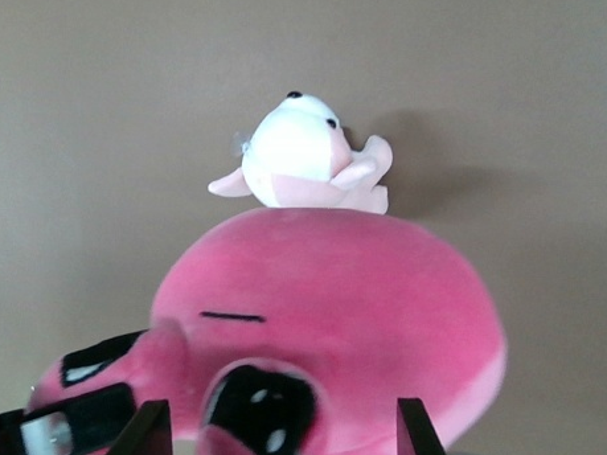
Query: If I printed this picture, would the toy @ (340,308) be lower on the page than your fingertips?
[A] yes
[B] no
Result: [B]
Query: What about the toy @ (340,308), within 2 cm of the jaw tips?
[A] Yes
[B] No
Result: [B]
